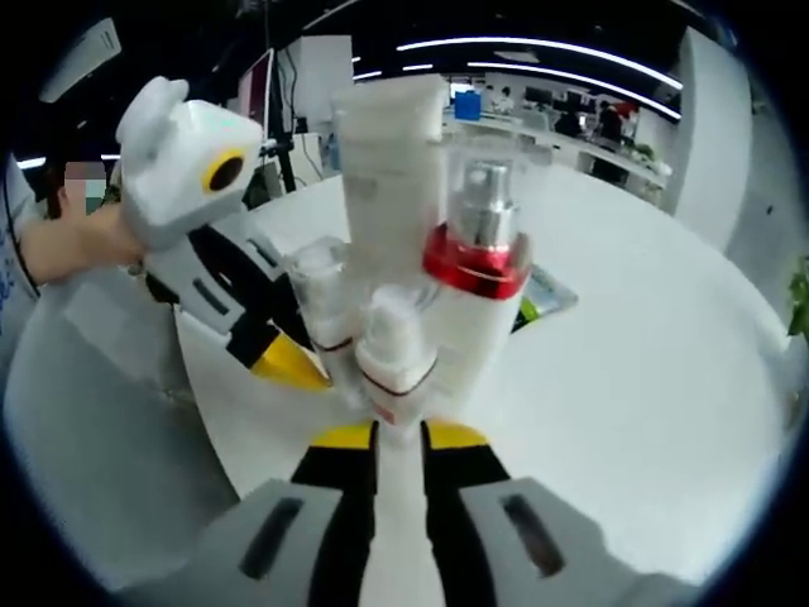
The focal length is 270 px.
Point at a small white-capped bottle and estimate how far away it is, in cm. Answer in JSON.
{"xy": [397, 357], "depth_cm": 9.2}
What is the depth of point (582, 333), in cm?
21.3
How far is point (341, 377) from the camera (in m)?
0.130
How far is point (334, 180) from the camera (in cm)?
59.4
